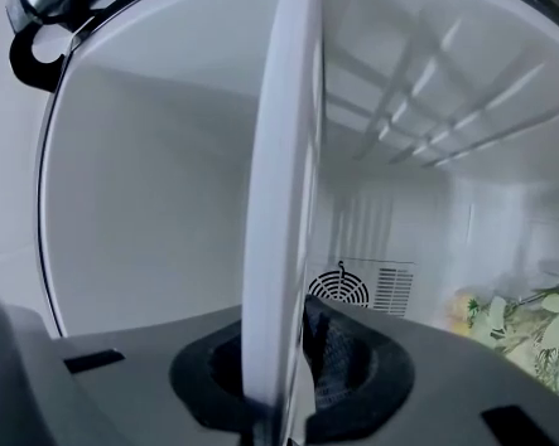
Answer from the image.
Prompt: Need to know if the spot at (468, 263) is further from the camera than the spot at (370, 148). (yes/no)
Response: yes

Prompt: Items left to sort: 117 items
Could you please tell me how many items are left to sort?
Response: There are 117 items left to sort.

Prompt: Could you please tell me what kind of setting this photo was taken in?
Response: It looks like the inside of a white, box-like compartment, possibly a refrigerator or similar appliance.

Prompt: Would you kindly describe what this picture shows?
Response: The picture shows a close view of a pale upright panel in front of a white interior with a round vent and a slatted grille on the back wall, some leafy green and yellow items at the right, and dark and grey gripper parts at the bottom.

